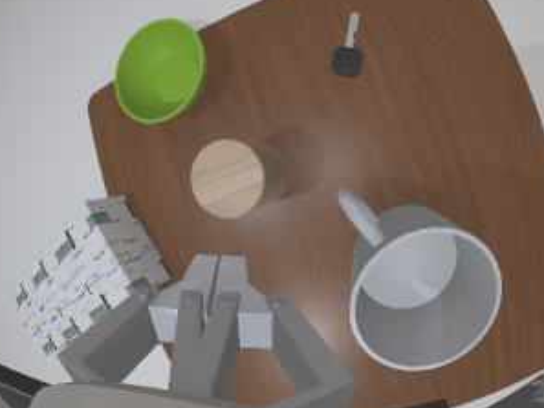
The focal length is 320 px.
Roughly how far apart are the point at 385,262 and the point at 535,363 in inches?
8.26

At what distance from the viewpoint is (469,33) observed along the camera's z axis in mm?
203

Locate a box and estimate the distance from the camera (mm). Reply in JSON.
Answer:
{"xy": [87, 273], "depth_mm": 258}

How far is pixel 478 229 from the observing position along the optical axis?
224 mm

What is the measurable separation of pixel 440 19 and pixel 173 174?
27.3cm

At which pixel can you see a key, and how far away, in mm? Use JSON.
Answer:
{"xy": [348, 53], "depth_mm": 230}

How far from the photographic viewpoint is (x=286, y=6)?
23.9 cm

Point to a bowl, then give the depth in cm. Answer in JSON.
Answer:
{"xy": [160, 70], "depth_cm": 27.2}

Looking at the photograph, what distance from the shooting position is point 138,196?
0.978 feet

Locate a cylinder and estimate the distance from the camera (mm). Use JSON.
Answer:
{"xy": [237, 176], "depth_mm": 191}

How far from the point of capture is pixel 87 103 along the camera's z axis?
305 mm

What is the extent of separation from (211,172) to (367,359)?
21.3 cm

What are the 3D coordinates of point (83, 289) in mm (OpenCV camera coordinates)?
(-176, 87, 263)

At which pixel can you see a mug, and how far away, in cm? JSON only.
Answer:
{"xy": [418, 286], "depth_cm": 23.8}

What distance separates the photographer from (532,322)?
0.218 meters

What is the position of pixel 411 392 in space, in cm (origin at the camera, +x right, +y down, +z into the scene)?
(13.2, 18.4, 25.4)

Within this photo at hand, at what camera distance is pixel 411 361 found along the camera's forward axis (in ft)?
0.557

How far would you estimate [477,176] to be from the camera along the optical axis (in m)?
0.219
